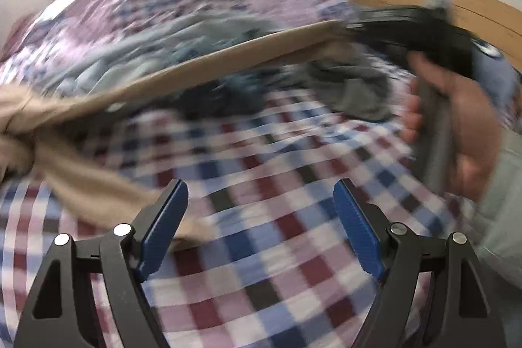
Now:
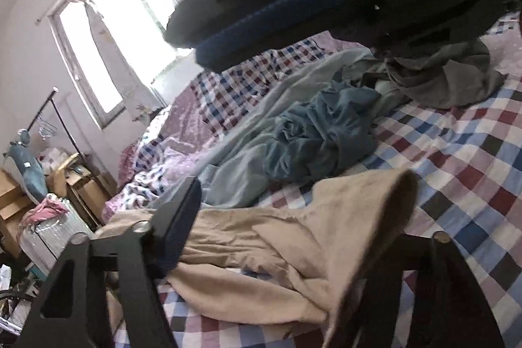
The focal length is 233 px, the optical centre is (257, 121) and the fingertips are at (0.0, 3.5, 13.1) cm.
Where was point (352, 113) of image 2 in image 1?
[255, 72]
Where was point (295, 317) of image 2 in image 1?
[184, 235]
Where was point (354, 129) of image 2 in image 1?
[250, 86]
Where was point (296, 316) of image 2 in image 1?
[185, 234]
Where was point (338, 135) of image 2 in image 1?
[234, 84]
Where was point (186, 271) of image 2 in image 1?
[69, 168]
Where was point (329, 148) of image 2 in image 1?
[224, 91]
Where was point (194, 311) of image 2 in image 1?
[69, 211]
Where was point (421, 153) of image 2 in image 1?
[301, 131]
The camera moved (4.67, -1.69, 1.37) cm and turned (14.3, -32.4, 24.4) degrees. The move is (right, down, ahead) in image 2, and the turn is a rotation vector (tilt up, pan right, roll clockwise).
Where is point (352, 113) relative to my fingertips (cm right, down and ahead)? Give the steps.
Match in image 1: (255, 72)
Lens distortion: too large to triangulate
Depth ≈ 33.9 cm
Right of the camera ≈ 14.7 cm
Down from the camera ≈ -1.2 cm
Offset = (right, down, depth) - fingertips = (14.7, -1.2, 33.9) - (0.0, 3.5, 13.1) = (14.7, -4.7, 20.8) cm
Between the fingers? no
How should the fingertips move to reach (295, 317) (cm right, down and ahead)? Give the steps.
Match in image 1: (184, 235)
Lens distortion: too large to triangulate
Depth ≈ 12.5 cm
Right of the camera ≈ 2.8 cm
Down from the camera ≈ 14.6 cm
Offset = (right, down, depth) - fingertips = (2.8, 14.6, 12.5) - (0.0, 3.5, 13.1) = (2.8, 11.1, -0.6) cm
Between the fingers? no
